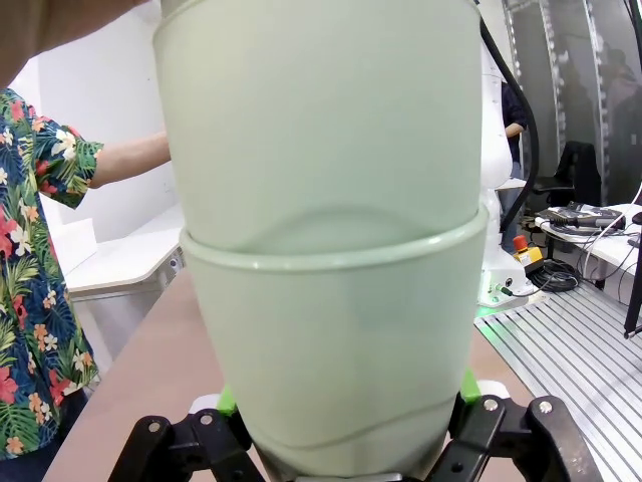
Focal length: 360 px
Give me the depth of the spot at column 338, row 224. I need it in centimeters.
6.3cm.

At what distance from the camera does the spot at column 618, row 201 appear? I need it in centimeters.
248.2cm.

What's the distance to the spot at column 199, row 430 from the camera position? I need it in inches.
3.6in.

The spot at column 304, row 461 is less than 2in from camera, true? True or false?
False.

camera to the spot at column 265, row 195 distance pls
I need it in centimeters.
6.2cm.

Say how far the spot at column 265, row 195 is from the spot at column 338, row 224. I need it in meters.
0.014m.

